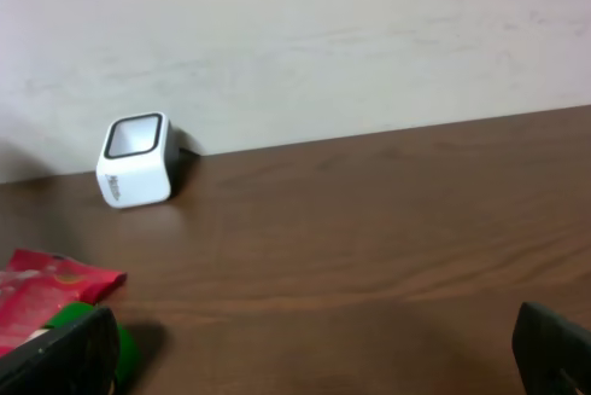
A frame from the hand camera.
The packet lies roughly 34.3 centimetres from the fingertips.
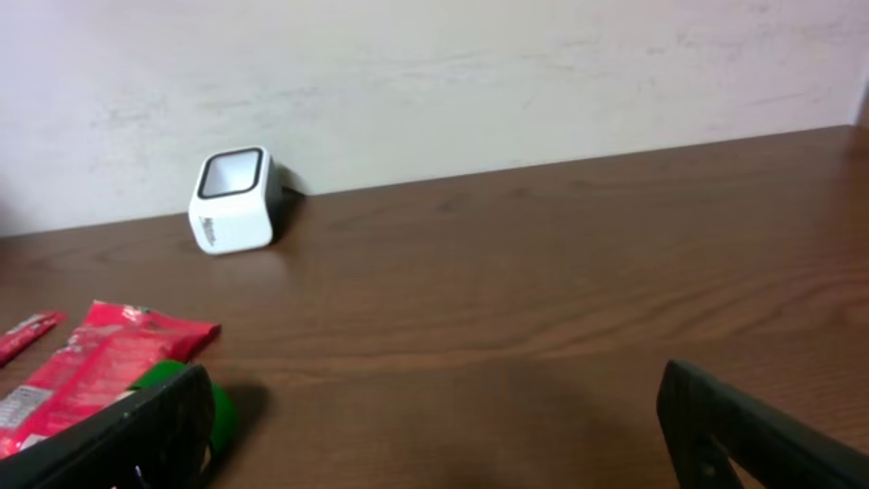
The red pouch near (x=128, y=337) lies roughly 34.8 centimetres from the fingertips.
